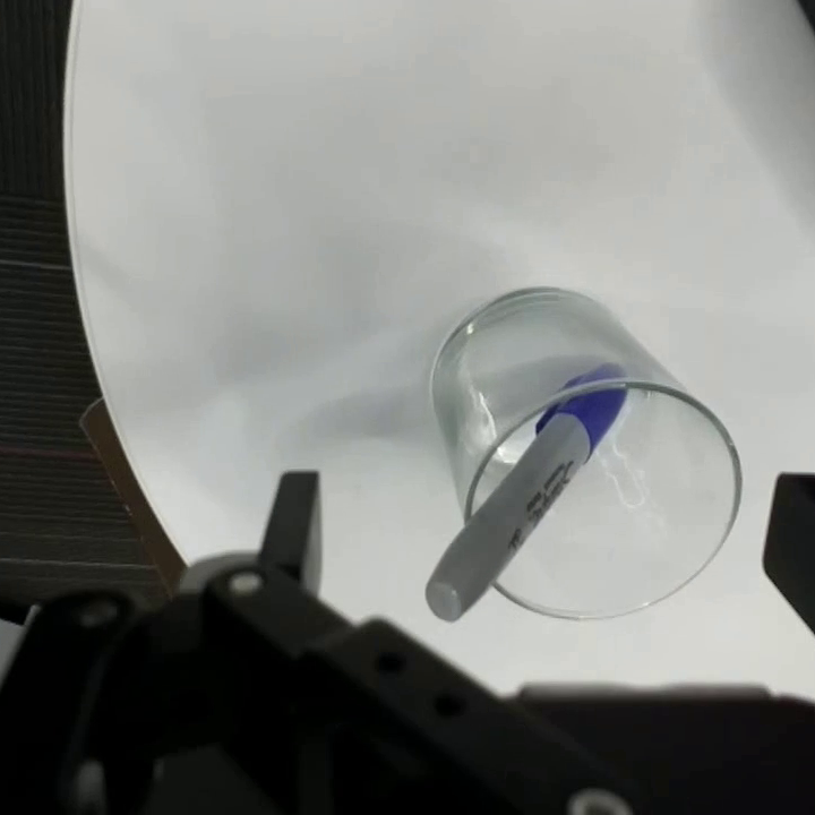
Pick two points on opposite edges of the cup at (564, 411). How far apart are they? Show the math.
Actual size ≈ 11.8 cm
Endpoints: (508, 294), (656, 601)
Size in the image = √((656 − 508)² + (601 − 294)²) = 341 px
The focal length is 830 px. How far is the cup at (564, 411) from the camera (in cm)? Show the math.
Depth = focal length × actual size ÷ size in the image = 830 × 11.8 ÷ 341 = 28.7 cm
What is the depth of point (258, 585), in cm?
11.4
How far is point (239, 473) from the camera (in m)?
0.33
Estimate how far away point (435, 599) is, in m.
0.23
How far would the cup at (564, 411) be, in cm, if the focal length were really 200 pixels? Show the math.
Depth = focal length × actual size ÷ size in the image = 200 × 11.8 ÷ 341 = 6.9 cm
